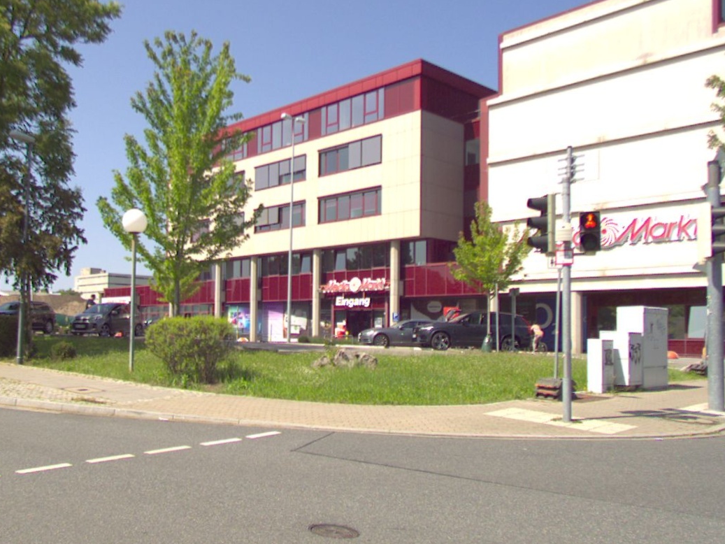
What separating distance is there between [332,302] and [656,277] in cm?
2296

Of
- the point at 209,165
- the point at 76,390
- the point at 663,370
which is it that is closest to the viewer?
the point at 76,390

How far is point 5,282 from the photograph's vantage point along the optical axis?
56.2ft

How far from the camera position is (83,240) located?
1916 centimetres

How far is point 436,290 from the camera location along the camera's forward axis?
4724cm

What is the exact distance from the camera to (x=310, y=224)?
5354 cm

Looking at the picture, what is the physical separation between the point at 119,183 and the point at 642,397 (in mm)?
11646

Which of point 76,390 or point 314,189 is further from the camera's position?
point 314,189

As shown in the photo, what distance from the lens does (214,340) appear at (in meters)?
12.6

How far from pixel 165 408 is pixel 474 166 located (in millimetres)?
42946

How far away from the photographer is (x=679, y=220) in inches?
1463

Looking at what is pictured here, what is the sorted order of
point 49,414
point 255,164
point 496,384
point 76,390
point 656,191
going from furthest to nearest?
point 255,164 > point 656,191 > point 496,384 > point 76,390 > point 49,414

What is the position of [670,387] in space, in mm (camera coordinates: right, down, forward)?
(6317, 2349, 15700)

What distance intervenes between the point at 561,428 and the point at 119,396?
6.82 m

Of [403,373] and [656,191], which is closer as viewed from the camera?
[403,373]

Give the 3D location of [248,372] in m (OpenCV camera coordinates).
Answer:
(-2.16, 1.85, 13.00)

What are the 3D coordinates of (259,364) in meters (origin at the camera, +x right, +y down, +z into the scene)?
(-2.28, 1.99, 15.22)

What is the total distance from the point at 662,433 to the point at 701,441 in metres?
0.56

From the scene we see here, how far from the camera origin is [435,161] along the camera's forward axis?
48.7 meters

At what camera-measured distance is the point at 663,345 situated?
1550 centimetres

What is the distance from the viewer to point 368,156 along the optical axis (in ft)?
164

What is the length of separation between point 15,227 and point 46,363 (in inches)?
138

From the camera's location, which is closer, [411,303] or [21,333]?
[21,333]
